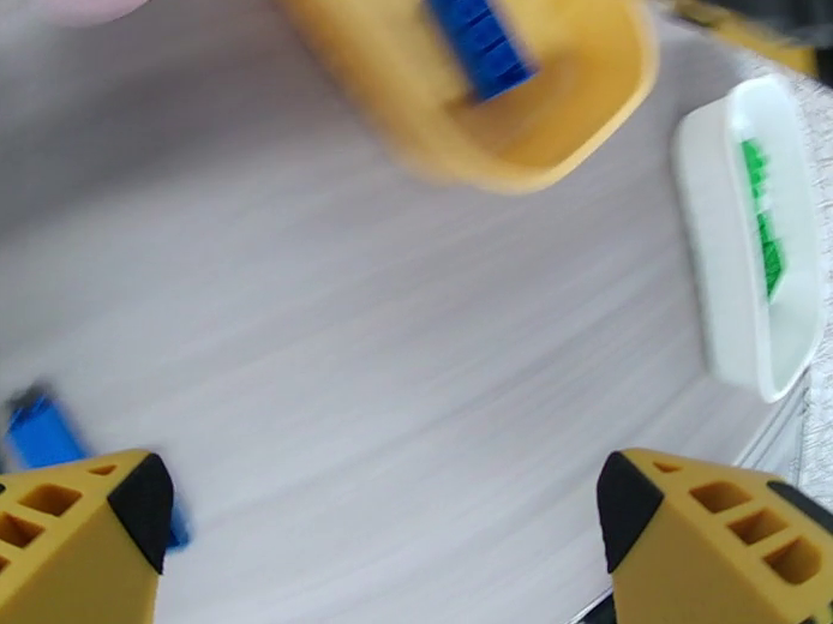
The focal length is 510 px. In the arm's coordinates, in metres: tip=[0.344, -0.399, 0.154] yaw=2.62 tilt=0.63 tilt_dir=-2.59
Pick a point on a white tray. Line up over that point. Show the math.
White tray: at (761, 341)
Where the gripper would land: (268, 377)
Offset right in the image: about 0.310 m
Offset up in the image: about -0.002 m
Image right, in the arm's axes = (cos(yaw), sin(yaw)) = (cos(2.62), sin(2.62)) = (-0.867, 0.498)
Image up, in the arm's axes = (-sin(yaw), cos(yaw)) = (-0.498, -0.867)
Move = offset right * image right + offset up * image up = 0.310 * (-0.867, 0.498) + (-0.002) * (-0.498, -0.867) = (-0.268, 0.156) m
Goal = tip + move = (0.344, -0.399) + (-0.268, 0.156) = (0.076, -0.243) m
Length of the move = sqrt((-0.268)^2 + 0.156^2) = 0.310 m
Lined up before moving (within 0.02 m)? 0.310 >= 0.02, so no
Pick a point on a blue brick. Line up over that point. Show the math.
Blue brick: at (474, 29)
Where the gripper would land: (268, 377)
Offset right in the image: about 0.091 m
Offset up in the image: about 0.168 m
Image right, in the arm's axes = (cos(yaw), sin(yaw)) = (cos(2.62), sin(2.62)) = (-0.867, 0.498)
Image up, in the arm's axes = (-sin(yaw), cos(yaw)) = (-0.498, -0.867)
Move = offset right * image right + offset up * image up = 0.091 * (-0.867, 0.498) + 0.168 * (-0.498, -0.867) = (-0.163, -0.100) m
Goal = tip + move = (0.344, -0.399) + (-0.163, -0.100) = (0.181, -0.499) m
Length of the move = sqrt((-0.163)^2 + (-0.100)^2) = 0.191 m
Lined up before moving (within 0.02 m)? 0.191 >= 0.02, so no
